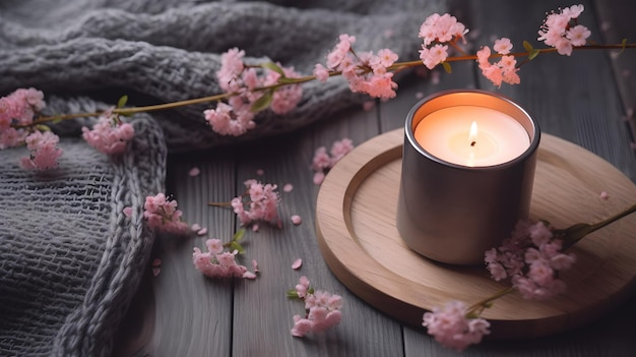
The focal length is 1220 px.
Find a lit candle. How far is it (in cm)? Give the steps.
Location: (465, 174)
Opposite edges: (441, 259), (488, 93)
Span in the image = √((488 − 441)² + (259 − 93)²) = 173 px
Physical span ≈ 10.1 cm
Depth = focal length × physical span ÷ span in the image = 1220 × 10.1 ÷ 173 = 71.2 cm
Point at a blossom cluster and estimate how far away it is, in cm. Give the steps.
Location: (250, 94)
Opposite edges: (205, 116), (294, 71)
Span in the image = √((294 − 205)² + (116 − 71)²) = 100 px
Physical span ≈ 6.4 cm
Depth = focal length × physical span ÷ span in the image = 1220 × 6.4 ÷ 100 = 78.1 cm
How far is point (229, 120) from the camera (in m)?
0.802
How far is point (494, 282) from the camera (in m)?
0.718
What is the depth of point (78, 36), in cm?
87.9
